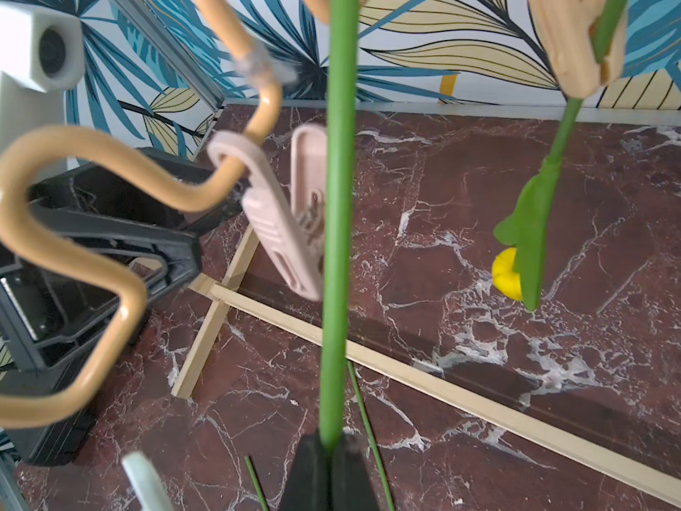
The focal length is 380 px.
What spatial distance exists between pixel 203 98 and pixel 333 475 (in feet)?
2.818

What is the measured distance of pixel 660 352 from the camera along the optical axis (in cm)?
33.8

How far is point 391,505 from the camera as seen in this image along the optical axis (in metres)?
0.371

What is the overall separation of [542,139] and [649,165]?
0.104 metres

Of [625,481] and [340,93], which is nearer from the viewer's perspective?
[340,93]

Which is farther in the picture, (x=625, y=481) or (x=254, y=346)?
(x=254, y=346)

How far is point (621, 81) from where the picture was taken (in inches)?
16.64

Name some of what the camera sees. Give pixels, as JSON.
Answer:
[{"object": "pink clip", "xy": [282, 210]}]

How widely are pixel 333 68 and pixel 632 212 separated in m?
0.429

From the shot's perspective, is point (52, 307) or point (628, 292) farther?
point (628, 292)

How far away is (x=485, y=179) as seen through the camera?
1.522 ft

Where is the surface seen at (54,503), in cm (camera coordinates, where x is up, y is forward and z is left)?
(-32.9, 54.2, 40.9)

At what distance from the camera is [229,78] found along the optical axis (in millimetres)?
740

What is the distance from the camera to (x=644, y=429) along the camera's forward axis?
1.061 ft

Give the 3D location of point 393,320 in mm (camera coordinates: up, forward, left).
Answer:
(-67, 443, -59)

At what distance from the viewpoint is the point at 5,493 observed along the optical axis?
0.587 meters

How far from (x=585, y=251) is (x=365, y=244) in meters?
0.237

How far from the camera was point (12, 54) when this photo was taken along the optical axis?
0.152 metres
